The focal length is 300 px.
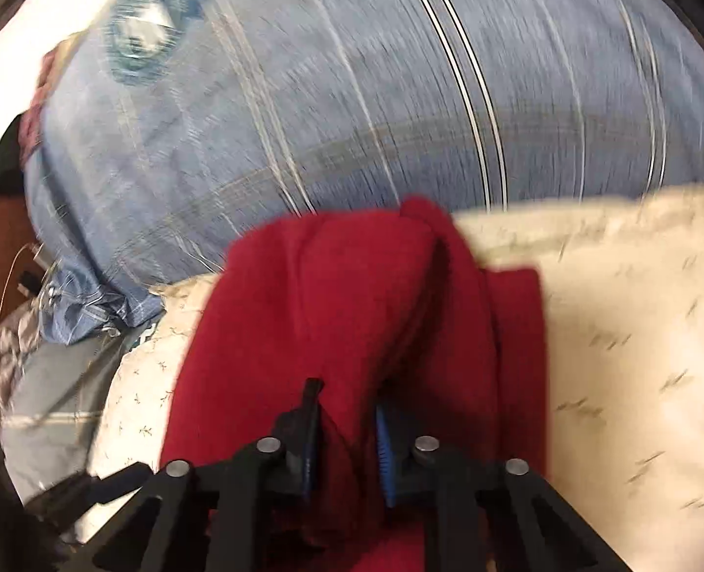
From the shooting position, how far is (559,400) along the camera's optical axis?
11.4 cm

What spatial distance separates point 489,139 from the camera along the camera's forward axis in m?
0.176

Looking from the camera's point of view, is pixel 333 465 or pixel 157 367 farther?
pixel 157 367

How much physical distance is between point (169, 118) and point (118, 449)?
358 millimetres

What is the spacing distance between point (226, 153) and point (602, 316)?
0.983ft

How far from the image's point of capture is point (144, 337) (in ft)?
1.229

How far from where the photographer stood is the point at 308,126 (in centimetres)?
20.2

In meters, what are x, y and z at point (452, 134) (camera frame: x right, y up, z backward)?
(0.070, 0.106, -0.182)

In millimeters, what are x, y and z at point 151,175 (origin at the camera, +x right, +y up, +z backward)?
(-211, 122, -252)

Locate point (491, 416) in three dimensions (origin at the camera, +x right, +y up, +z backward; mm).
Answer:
(56, -51, -103)

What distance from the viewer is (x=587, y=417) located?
10.1 centimetres

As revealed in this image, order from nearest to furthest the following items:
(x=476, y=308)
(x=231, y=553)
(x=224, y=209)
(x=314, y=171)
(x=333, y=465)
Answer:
(x=231, y=553) → (x=333, y=465) → (x=476, y=308) → (x=314, y=171) → (x=224, y=209)

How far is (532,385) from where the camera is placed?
0.117m

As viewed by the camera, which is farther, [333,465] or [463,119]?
[463,119]

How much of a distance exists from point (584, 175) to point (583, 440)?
0.184 meters

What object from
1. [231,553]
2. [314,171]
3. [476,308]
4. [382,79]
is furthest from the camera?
[314,171]

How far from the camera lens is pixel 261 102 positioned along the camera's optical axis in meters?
0.199

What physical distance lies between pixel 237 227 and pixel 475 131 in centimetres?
22.2

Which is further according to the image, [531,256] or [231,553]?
[531,256]

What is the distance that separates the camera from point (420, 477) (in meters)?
0.064

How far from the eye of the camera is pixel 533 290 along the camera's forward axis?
14.8 centimetres

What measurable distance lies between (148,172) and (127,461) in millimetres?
310

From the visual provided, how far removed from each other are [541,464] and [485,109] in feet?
0.682
